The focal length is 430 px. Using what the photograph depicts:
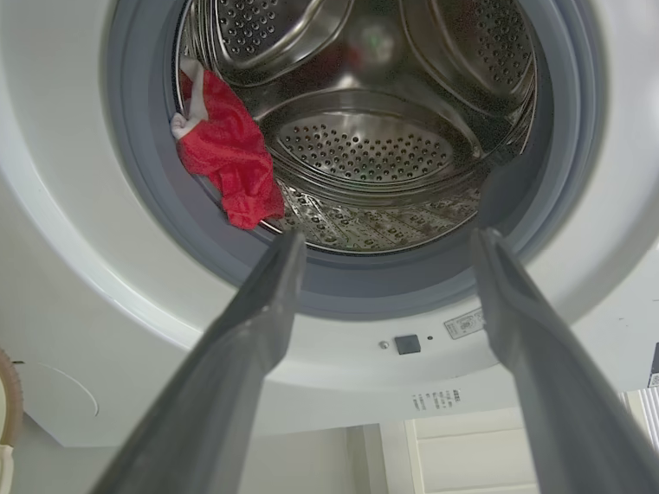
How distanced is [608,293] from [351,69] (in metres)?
0.491

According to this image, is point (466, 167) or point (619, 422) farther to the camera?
point (466, 167)

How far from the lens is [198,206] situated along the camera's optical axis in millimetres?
390

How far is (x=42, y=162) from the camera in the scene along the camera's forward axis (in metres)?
0.359

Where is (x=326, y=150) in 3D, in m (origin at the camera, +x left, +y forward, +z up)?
(0.005, 0.730, 0.163)

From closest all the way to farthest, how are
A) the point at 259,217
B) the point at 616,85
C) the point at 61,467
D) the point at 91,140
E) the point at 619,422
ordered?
the point at 619,422 → the point at 616,85 → the point at 91,140 → the point at 259,217 → the point at 61,467

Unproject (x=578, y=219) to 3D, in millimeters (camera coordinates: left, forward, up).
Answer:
(-197, 316, 21)

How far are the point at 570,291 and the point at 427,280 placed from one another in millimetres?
126

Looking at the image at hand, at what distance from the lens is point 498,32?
57.7 centimetres

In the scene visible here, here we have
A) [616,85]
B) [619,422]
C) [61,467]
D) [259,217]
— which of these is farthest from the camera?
[61,467]

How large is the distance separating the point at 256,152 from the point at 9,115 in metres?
0.188

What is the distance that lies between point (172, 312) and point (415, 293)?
23.0 cm

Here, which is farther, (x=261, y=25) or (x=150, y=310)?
(x=261, y=25)

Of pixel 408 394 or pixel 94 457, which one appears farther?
pixel 94 457

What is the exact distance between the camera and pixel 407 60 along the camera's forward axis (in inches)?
24.77

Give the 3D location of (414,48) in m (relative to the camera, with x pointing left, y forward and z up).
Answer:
(-0.125, 0.615, 0.299)

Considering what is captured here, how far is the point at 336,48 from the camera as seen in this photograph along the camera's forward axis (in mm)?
633

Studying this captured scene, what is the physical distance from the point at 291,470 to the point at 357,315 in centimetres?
96.6

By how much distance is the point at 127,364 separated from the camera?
1.518 ft

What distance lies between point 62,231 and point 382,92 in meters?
0.472

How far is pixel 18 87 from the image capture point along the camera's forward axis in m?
0.326

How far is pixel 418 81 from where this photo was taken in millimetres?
646

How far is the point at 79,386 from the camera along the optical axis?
1.633 feet
